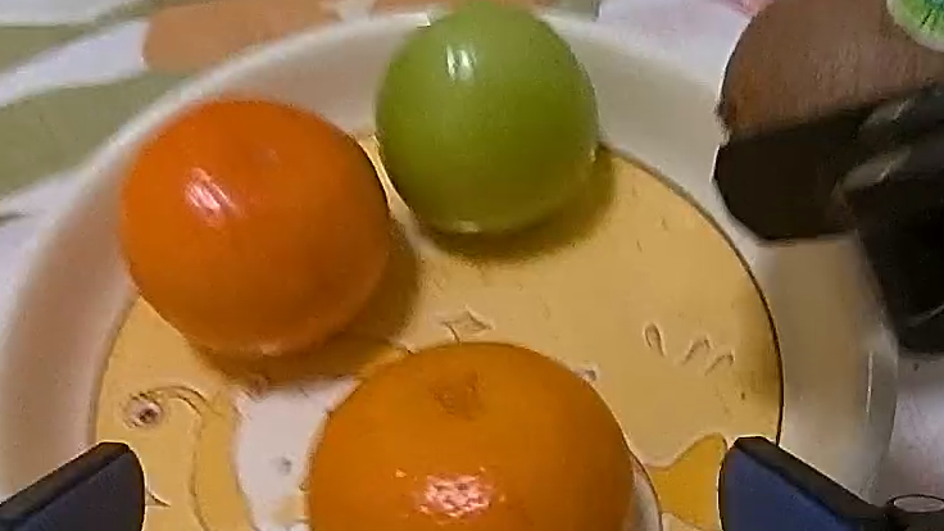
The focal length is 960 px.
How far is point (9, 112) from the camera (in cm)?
59.0
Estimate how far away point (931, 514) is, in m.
0.096
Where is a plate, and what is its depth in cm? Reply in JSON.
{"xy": [64, 269], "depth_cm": 22.7}
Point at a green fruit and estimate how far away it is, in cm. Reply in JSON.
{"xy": [488, 118], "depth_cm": 21.6}
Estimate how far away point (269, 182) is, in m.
0.203
